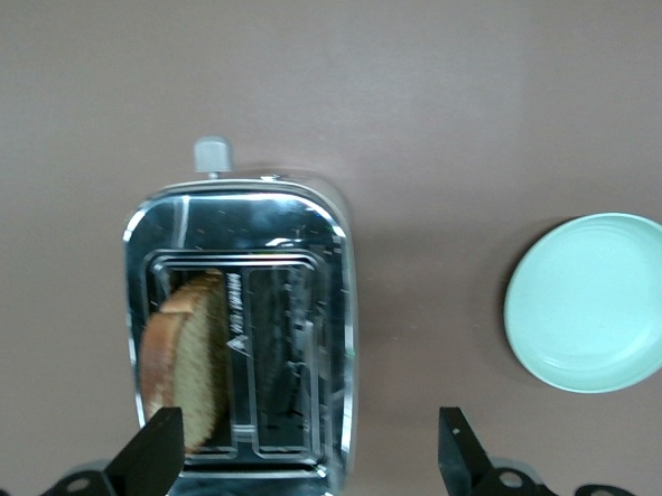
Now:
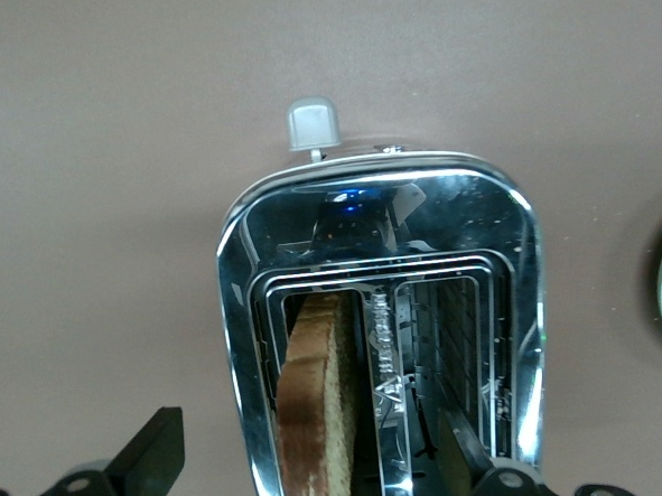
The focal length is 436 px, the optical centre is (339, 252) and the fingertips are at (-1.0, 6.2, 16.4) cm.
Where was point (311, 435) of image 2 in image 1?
[161, 357]
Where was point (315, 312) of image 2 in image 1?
[194, 286]
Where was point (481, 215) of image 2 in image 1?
[303, 226]
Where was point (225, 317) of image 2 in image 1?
[127, 281]
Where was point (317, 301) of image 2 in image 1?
[201, 280]
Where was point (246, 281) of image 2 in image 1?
[144, 257]
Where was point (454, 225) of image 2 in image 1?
[284, 231]
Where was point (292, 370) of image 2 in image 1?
[161, 317]
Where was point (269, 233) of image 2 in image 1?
[161, 225]
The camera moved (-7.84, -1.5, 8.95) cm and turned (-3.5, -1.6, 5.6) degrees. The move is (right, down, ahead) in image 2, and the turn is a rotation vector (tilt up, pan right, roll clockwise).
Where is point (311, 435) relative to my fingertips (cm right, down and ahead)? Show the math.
Match in image 1: (161, 357)
Lens distortion: small
Corrected for the turn = (161, 357) rotated by (3.5, 1.6, -5.6) degrees = (187, 344)
Disparity in x = 187 − 311 = -124 px
Pixels from centre = 187 − 339 = -152 px
Depth = (focal length × move right − pixels from centre × move ahead) / disparity = (436 × (-7.84) − (-152) × 8.95) / (-124) = (-3418.24 − (-1360.4)) / (-124) = -2057.84 / (-124) = 16.6 cm
Right of the camera = (x − centre x) × depth / focal length = (311 − 339) × 16.6 / 436 = -1.1 cm
Down from the camera = (y − centre y) × depth / focal length = (435 − 252) × 16.6 / 436 = 7.0 cm
From the fingertips = (right, down, depth) − fingertips = (-1.1, 7.0, 16.6) − (-1.0, 6.2, 16.4) = (-0.1, 0.8, 0.2) cm
Between the fingers? yes
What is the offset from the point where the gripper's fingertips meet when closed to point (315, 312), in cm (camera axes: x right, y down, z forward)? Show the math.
Match in image 1: (194, 286)
Lens distortion: small
Corrected for the turn = (194, 286) rotated by (3.5, 1.6, -5.6) degrees = (211, 272)
Disparity in x = 211 − 315 = -104 px
Pixels from centre = 211 − 339 = -128 px
Depth = (focal length × move right − pixels from centre × move ahead) / disparity = (436 × (-7.84) − (-128) × 8.95) / (-104) = (-3418.24 − (-1145.6)) / (-104) = -2272.64 / (-104) = 21.9 cm
Right of the camera = (x − centre x) × depth / focal length = (315 − 339) × 21.9 / 436 = -1.2 cm
Down from the camera = (y − centre y) × depth / focal length = (312 − 252) × 21.9 / 436 = 3.0 cm
From the fingertips = (right, down, depth) − fingertips = (-1.2, 3.0, 21.9) − (-1.0, 6.2, 16.4) = (-0.2, -3.2, 5.5) cm
Between the fingers? no
